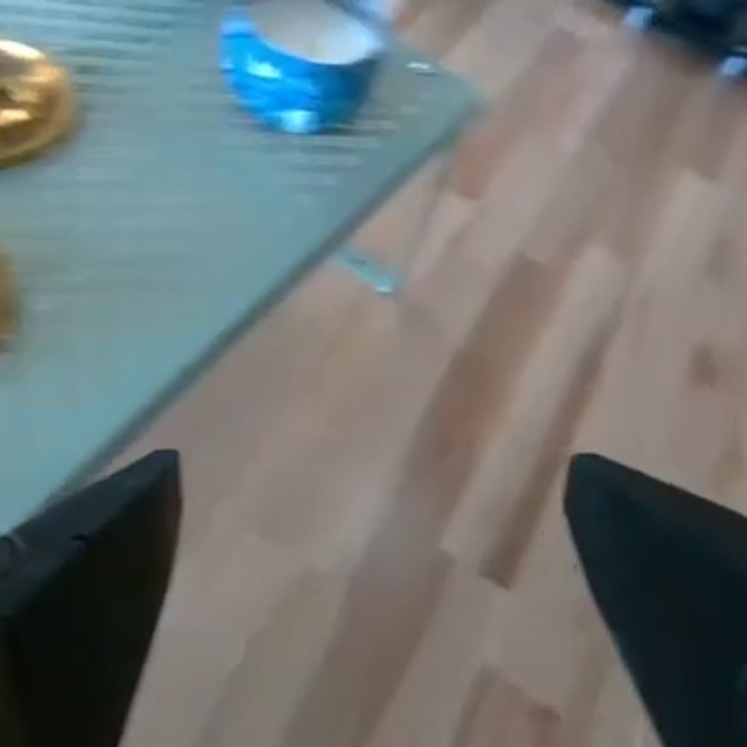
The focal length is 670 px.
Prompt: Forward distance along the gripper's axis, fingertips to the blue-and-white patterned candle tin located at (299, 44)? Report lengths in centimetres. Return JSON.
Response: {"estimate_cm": 18.0}

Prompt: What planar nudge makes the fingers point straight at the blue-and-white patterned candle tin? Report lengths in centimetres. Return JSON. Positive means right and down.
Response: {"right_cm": -1.7, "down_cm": -8.8}

